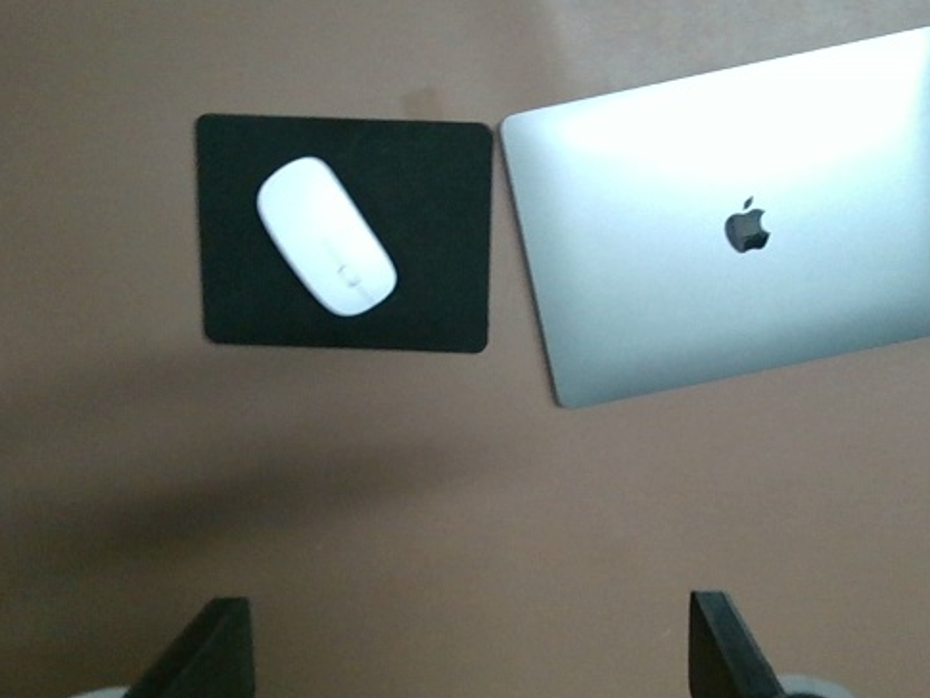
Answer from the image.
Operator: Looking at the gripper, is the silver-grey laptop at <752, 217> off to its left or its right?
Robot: right
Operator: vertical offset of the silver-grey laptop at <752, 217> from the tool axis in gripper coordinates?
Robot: 10.9 cm up
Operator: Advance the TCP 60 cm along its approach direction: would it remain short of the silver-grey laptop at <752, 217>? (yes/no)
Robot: no
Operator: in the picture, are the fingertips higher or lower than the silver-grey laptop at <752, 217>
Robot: lower
